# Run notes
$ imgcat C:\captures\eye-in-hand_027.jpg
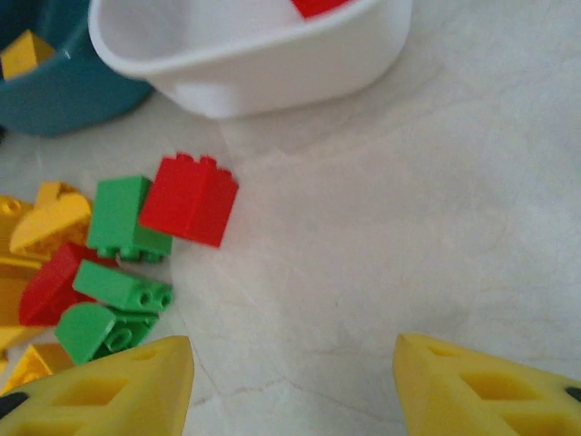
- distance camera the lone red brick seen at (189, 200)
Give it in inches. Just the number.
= 6.8
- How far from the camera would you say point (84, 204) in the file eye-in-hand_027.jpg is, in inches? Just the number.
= 7.8
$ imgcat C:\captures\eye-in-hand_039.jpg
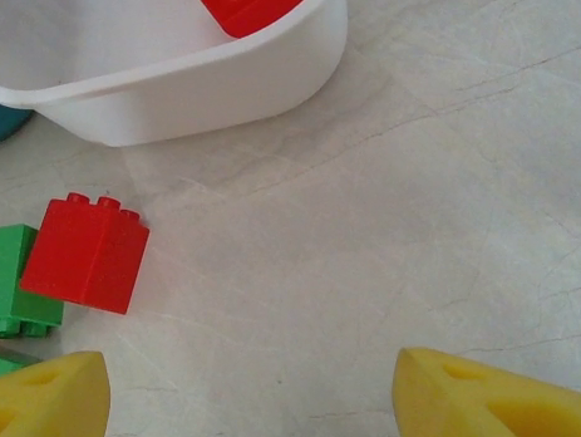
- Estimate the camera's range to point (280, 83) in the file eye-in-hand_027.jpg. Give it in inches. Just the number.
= 6.7
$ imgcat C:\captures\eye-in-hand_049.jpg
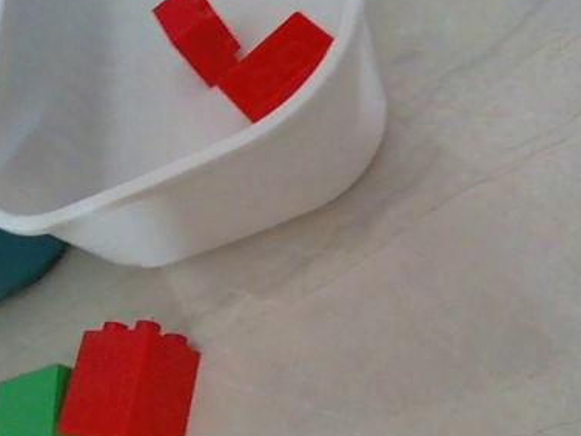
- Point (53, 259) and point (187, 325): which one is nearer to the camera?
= point (187, 325)
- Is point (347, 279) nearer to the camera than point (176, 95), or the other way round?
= point (347, 279)
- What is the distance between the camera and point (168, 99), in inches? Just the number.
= 12.5
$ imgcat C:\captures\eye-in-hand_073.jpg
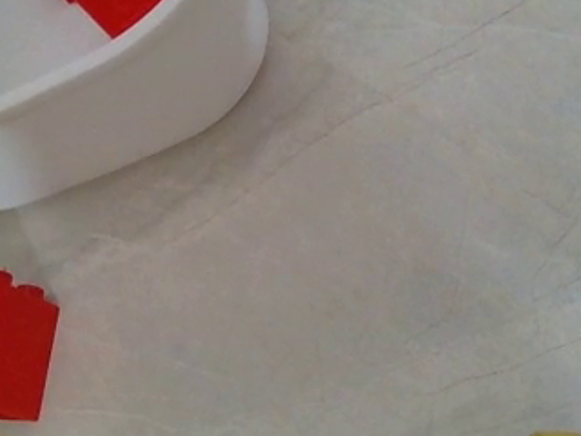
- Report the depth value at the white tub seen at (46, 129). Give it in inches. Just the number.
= 8.2
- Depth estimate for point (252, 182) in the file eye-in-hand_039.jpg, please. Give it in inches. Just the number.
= 8.3
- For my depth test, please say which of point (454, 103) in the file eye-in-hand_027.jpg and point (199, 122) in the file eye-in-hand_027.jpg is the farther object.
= point (199, 122) in the file eye-in-hand_027.jpg
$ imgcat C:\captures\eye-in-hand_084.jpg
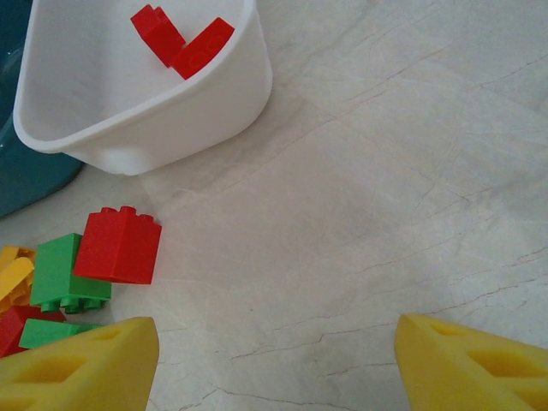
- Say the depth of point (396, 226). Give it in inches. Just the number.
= 6.5
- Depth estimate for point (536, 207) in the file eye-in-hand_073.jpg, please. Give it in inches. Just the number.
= 7.7
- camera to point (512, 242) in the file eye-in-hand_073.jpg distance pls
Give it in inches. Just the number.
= 7.6
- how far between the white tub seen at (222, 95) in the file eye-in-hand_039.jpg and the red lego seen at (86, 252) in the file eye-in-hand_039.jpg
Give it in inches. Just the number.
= 3.1
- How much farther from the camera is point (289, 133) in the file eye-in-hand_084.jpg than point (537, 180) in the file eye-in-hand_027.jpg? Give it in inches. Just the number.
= 2.2
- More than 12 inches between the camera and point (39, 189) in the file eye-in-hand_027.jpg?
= No
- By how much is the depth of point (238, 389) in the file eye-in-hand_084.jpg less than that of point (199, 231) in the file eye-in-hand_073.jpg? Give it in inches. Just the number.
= 2.6
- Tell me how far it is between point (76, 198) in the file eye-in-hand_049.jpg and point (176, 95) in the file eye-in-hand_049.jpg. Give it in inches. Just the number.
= 2.9
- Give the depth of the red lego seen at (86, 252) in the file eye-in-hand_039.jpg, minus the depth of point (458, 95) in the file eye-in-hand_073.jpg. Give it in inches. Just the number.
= -1.4
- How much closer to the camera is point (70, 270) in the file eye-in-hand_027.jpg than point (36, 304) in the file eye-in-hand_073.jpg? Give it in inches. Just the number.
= 1.6
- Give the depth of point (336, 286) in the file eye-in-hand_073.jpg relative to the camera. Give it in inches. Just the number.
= 8.2
